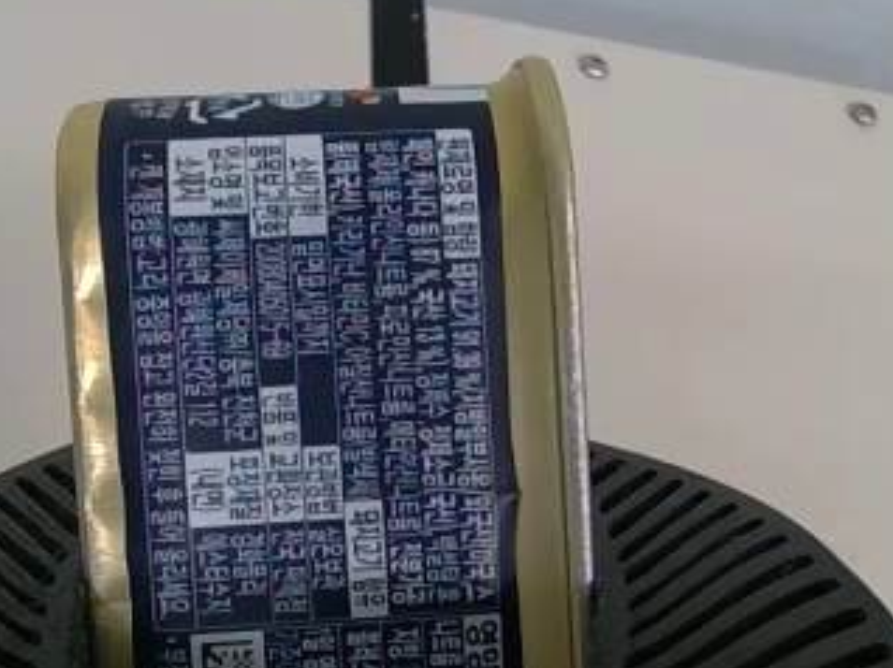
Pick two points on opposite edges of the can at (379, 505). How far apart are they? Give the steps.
Real span ≈ 4.4 cm
Opposite edges: (83, 527), (584, 491)
Span in the image = √((584 − 83)² + (527 − 491)²) = 502 px
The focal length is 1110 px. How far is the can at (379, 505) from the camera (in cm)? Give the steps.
Depth = focal length × real span ÷ span in the image = 1110 × 4.4 ÷ 502 = 9.7 cm
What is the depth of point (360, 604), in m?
0.10
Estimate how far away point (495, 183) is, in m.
0.10
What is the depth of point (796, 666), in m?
0.09
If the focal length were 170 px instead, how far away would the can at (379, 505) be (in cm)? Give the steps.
Depth = focal length × real span ÷ span in the image = 170 × 4.4 ÷ 502 = 1.5 cm
